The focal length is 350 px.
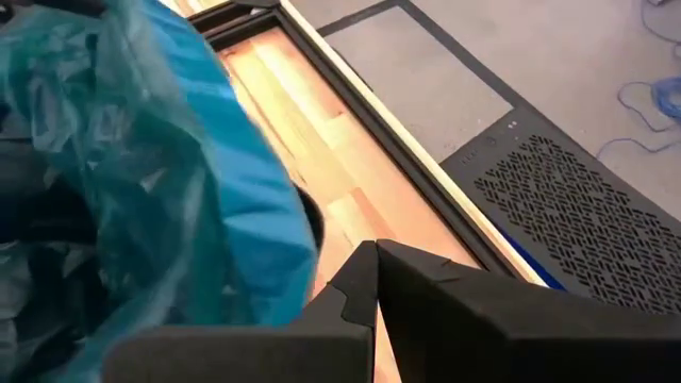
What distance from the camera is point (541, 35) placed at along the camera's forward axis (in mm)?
1639

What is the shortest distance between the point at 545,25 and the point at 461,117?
2.499 ft

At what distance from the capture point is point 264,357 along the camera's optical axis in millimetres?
35

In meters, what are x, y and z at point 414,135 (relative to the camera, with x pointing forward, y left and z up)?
(1.388, -0.294, 0.233)

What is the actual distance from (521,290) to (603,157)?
1606 mm

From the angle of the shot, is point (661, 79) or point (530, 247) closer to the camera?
point (530, 247)

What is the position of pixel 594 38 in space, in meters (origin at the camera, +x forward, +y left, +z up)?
(1.611, -1.197, 0.732)

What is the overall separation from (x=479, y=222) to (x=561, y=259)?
29.7cm

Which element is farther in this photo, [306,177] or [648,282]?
[648,282]

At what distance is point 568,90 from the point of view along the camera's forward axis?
1.47m

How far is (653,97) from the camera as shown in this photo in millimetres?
1437

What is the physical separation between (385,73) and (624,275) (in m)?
1.23

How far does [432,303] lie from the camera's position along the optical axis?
62mm

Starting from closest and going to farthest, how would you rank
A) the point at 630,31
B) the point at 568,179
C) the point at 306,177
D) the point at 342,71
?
the point at 306,177 → the point at 342,71 → the point at 568,179 → the point at 630,31

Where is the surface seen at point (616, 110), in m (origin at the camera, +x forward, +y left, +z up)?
(1.415, -1.144, 0.346)

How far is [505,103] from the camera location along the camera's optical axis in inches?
57.09

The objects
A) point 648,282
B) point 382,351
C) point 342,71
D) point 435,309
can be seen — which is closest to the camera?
point 435,309

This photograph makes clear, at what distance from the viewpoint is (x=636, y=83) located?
4.838 feet

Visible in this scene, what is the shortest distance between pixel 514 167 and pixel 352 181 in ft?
1.27

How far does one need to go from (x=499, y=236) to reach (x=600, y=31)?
6.089 feet

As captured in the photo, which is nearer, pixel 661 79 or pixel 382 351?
pixel 382 351

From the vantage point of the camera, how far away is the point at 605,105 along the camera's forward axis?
1.43 meters

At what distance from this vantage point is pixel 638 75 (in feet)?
4.91
